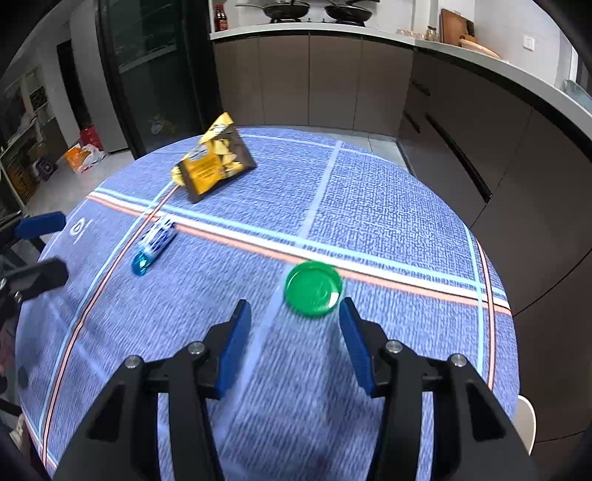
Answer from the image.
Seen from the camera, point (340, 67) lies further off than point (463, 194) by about 412 mm.
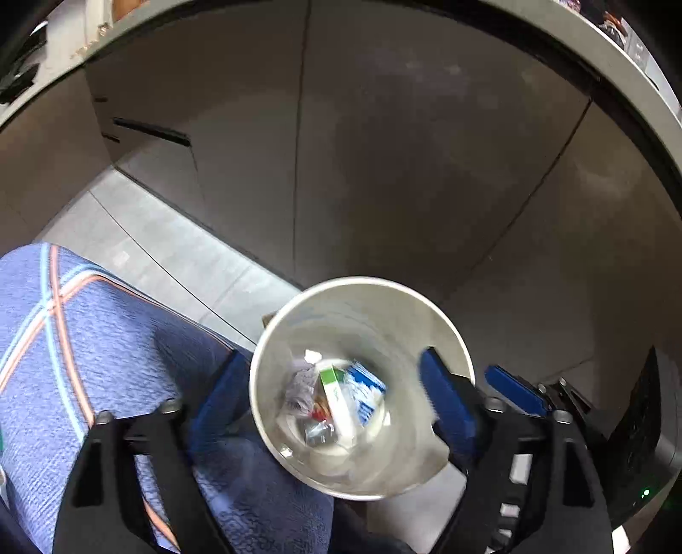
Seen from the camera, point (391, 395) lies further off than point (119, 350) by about 276 mm.
